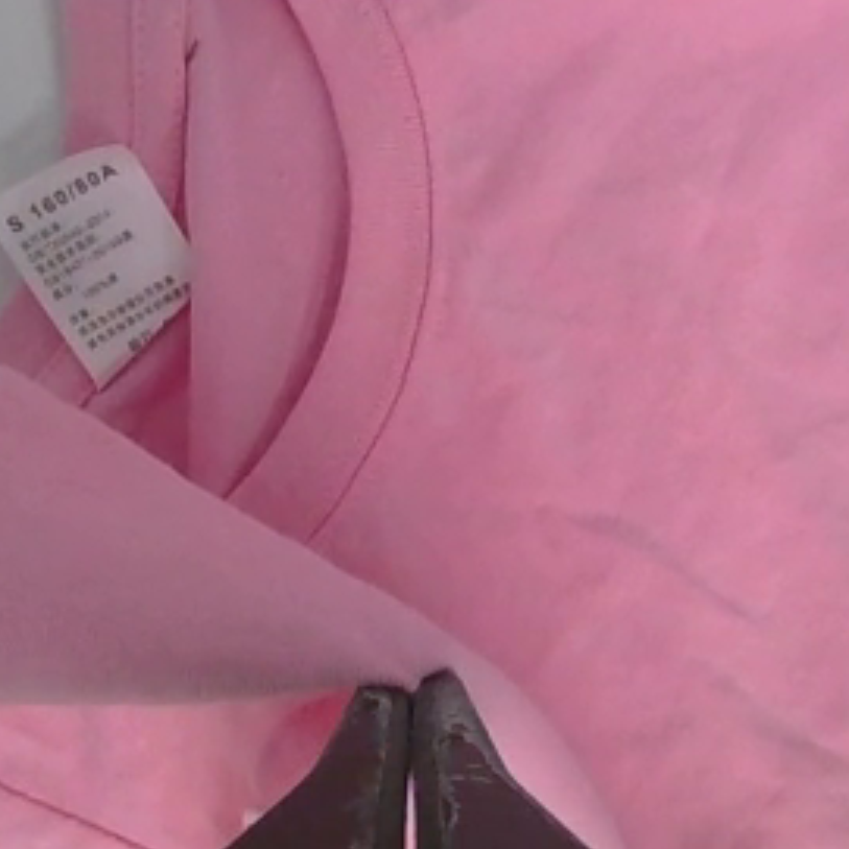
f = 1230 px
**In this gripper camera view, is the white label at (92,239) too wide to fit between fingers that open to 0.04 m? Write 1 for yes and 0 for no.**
0

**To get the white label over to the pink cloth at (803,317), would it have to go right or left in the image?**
Right

